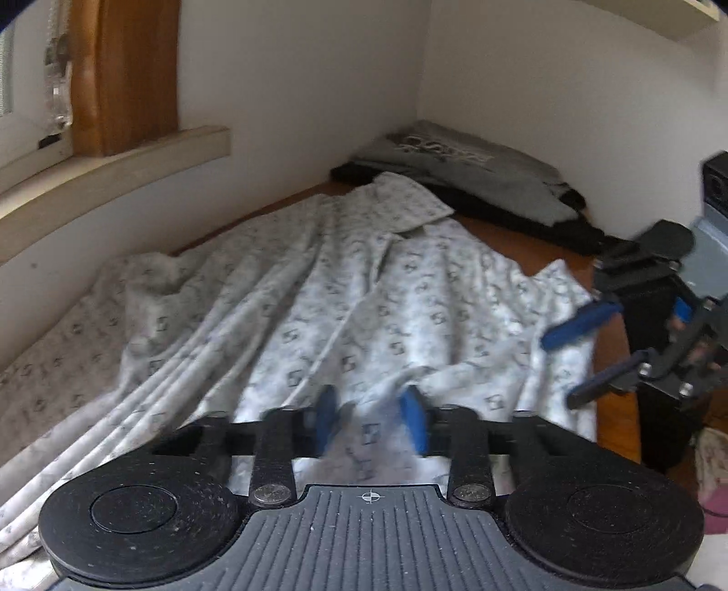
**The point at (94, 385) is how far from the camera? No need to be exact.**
155 millimeters

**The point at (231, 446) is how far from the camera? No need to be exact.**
83 millimeters

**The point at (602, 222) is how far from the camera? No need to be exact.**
605 millimeters

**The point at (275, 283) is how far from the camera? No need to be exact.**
234 millimeters

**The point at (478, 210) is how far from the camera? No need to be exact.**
423 millimeters

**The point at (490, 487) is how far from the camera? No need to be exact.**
61 millimeters

